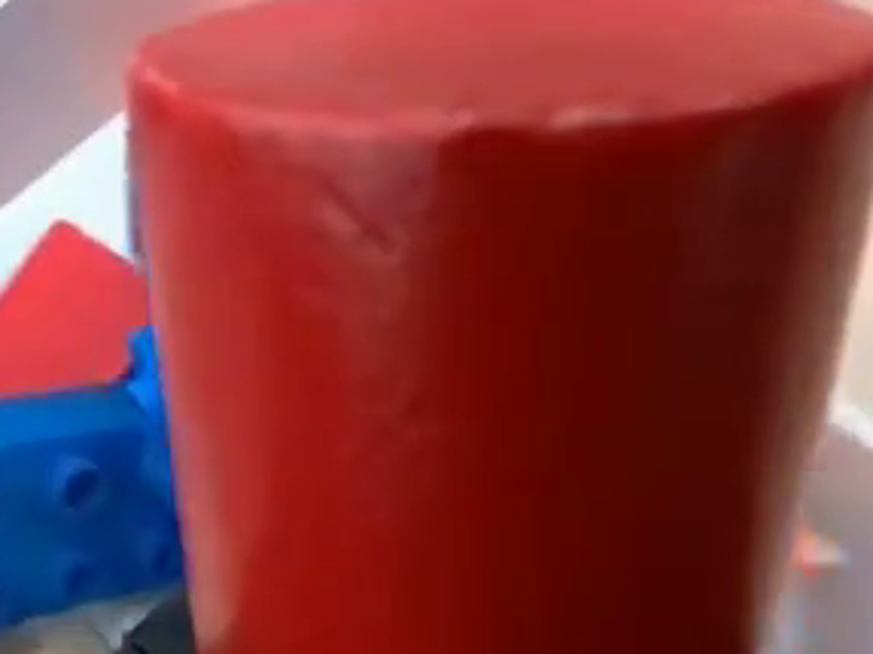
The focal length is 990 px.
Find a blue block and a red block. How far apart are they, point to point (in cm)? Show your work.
Blue block: at (31, 521), depth ≈ 15.0 cm
Red block: at (506, 187), depth ≈ 4.1 cm
Gap across the image ≈ 5.7 cm
Depth gap = 15.0 - 4.1 = 10.9 cm
Total distance = sqrt(gap across the image^2 + depth gap^2) = sqrt(5.7^2 + 10.9^2) = 12.3 cm
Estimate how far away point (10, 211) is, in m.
0.215
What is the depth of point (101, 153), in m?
0.214
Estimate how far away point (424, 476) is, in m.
0.047
